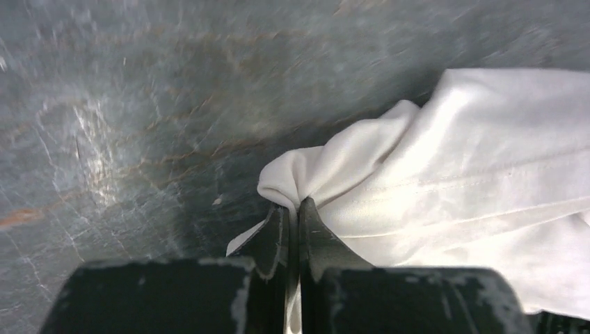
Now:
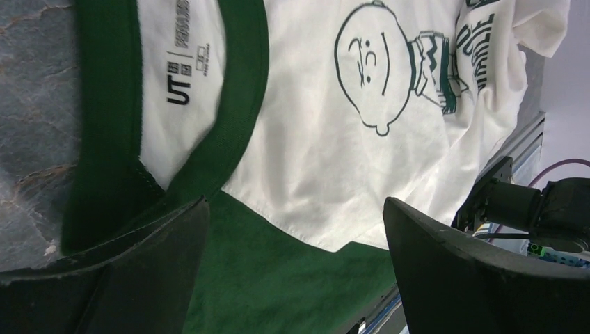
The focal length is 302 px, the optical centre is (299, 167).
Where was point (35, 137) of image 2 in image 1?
[241, 115]
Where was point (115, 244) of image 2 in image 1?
on the gripper
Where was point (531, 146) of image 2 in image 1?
out of view
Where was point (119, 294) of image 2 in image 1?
on the gripper
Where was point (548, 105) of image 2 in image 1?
out of view
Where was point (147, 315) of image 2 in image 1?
on the gripper
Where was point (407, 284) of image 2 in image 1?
on the gripper
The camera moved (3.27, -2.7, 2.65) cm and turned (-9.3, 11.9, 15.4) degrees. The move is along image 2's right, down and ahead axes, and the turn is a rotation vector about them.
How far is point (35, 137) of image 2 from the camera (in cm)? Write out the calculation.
Match in image 1: (241, 115)
Lens distortion: small
Without the rotation = (241, 115) rotated by (9.3, -11.9, -15.4) degrees = (149, 86)
Parallax in x = 149 - 35 = 114 px
Pixels from centre = 149 - 299 = -150 px
Depth = (focal length · move right - pixels from centre · move ahead) / parallax = (302 · 3.27 - (-150) · 2.65) / 114 = (987.54 - (-397.5)) / 114 = 1385.04 / 114 = 12.1 cm
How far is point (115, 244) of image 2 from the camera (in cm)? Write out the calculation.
Match in image 1: it moves with the camera, so can't triangulate
Depth ≈ 8.9 cm
